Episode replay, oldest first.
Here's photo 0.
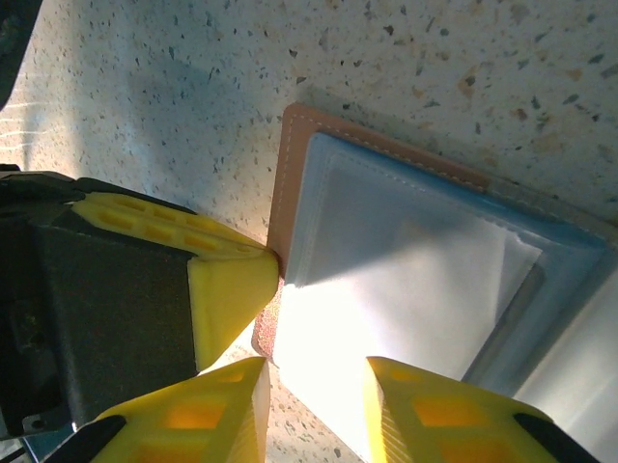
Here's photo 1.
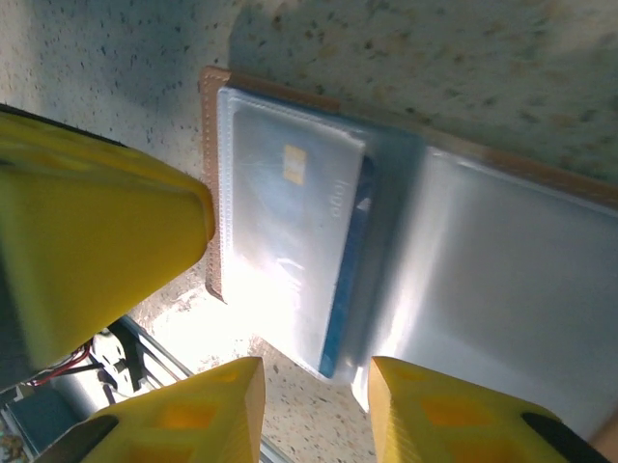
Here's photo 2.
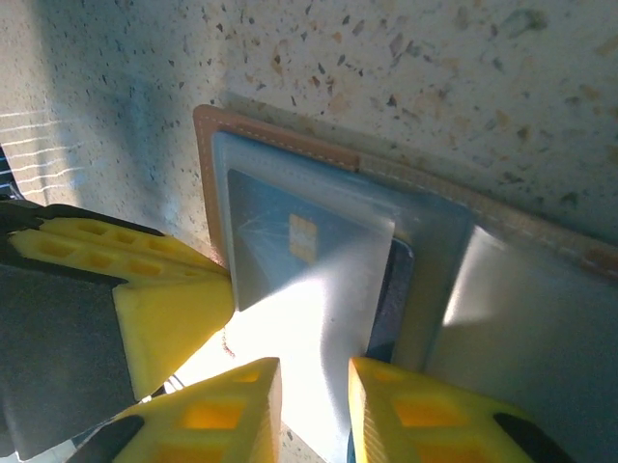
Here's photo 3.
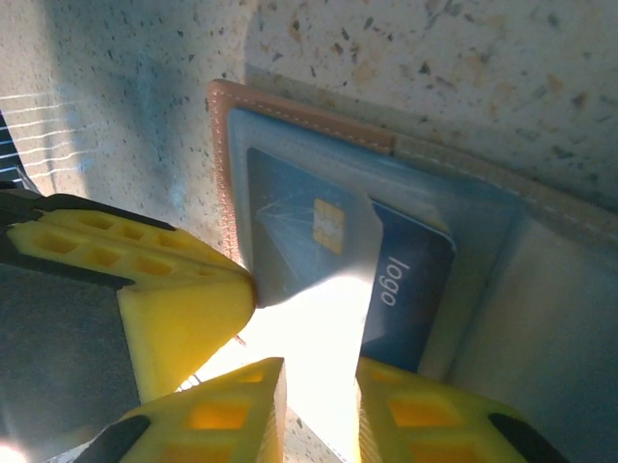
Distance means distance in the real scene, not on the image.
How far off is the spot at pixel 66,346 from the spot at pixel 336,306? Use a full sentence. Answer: Taking depth into account, the spot at pixel 336,306 and the spot at pixel 66,346 are 6.3 centimeters apart.
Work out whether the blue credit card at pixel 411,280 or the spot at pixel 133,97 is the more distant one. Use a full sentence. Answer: Of the two, the blue credit card at pixel 411,280 and the spot at pixel 133,97, the farther is the spot at pixel 133,97.
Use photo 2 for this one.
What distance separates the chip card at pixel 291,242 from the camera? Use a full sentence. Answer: The chip card at pixel 291,242 is at a depth of 9.8 centimeters.
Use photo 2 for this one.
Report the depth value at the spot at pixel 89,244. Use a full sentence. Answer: The spot at pixel 89,244 appears at a camera distance of 11.2 centimeters.
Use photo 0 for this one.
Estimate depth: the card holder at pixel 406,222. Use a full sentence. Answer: The camera is separated from the card holder at pixel 406,222 by 8.6 centimeters.
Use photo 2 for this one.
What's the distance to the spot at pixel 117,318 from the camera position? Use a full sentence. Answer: By my estimate, the spot at pixel 117,318 is 9.7 centimeters from the camera.
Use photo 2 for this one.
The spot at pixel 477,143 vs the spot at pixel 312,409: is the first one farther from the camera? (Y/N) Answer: N
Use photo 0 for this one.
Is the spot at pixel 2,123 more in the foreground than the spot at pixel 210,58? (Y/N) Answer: N
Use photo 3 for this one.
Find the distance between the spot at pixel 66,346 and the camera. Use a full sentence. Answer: By my estimate, the spot at pixel 66,346 is 8.6 centimeters from the camera.
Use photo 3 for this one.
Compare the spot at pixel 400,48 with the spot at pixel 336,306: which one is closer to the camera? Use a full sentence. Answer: For the spot at pixel 400,48 versus the spot at pixel 336,306, closer to the camera is the spot at pixel 400,48.
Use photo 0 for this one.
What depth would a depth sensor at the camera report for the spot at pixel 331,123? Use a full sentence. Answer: The z-distance from the camera to the spot at pixel 331,123 is 10.7 centimeters.
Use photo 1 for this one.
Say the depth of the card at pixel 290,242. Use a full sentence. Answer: The card at pixel 290,242 has a depth from the camera of 12.4 centimeters.
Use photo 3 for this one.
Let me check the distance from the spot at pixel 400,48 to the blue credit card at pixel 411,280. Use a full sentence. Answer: The Euclidean distance from the spot at pixel 400,48 to the blue credit card at pixel 411,280 measures 4.3 centimeters.
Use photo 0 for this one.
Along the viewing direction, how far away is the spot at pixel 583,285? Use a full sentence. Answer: The spot at pixel 583,285 sits 6.8 centimeters from the camera.
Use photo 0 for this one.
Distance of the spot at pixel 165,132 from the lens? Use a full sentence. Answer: From where the picture was taken, the spot at pixel 165,132 is about 16.5 centimeters away.
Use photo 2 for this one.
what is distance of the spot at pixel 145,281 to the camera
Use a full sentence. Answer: The spot at pixel 145,281 sits 10.2 centimeters from the camera.
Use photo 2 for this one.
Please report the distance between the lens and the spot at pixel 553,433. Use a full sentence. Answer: The distance between the lens and the spot at pixel 553,433 is 6.6 centimeters.
